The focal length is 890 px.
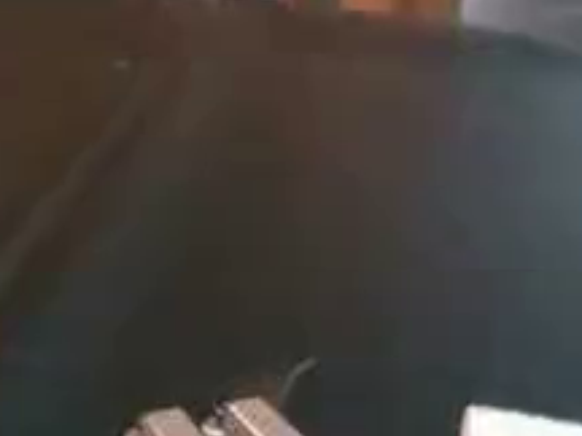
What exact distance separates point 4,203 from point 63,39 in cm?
15.6

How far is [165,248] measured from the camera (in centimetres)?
37.1

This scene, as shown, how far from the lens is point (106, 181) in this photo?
0.407 metres

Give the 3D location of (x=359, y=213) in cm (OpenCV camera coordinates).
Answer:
(3.1, -0.2, 39.2)

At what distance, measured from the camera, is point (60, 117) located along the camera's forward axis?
1.479ft

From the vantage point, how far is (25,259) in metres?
0.365

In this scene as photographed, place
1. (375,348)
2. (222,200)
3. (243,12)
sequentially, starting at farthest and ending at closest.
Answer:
(243,12)
(222,200)
(375,348)

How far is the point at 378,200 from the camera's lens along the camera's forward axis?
399 mm

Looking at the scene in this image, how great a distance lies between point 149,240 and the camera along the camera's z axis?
374 millimetres

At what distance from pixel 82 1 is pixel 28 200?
0.675ft

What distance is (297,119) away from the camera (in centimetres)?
45.4

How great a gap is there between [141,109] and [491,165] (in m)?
0.176

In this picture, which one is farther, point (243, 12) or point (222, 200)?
point (243, 12)

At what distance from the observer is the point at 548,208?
398 millimetres

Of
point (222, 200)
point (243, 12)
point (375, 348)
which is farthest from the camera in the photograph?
point (243, 12)

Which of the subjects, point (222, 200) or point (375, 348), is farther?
point (222, 200)

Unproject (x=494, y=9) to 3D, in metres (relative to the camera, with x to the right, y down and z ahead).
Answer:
(0.657, -0.675, 2.781)

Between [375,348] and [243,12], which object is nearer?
[375,348]

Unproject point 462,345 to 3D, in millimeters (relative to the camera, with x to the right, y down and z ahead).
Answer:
(64, 47, 326)

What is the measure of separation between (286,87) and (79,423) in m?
0.234

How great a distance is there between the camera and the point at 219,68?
497 millimetres

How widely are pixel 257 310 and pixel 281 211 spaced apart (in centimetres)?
6.3

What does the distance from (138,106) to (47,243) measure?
0.111 meters
